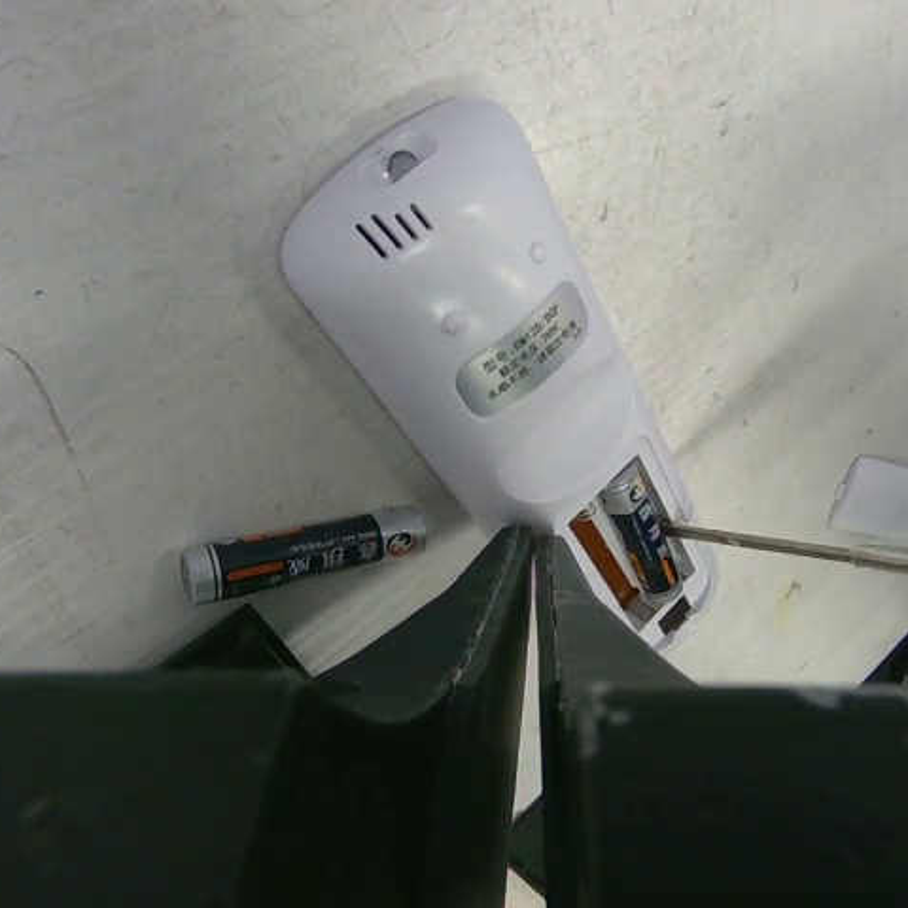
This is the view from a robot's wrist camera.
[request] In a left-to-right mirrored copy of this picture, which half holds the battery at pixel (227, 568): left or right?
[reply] Right
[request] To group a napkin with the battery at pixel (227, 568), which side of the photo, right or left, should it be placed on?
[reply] Left
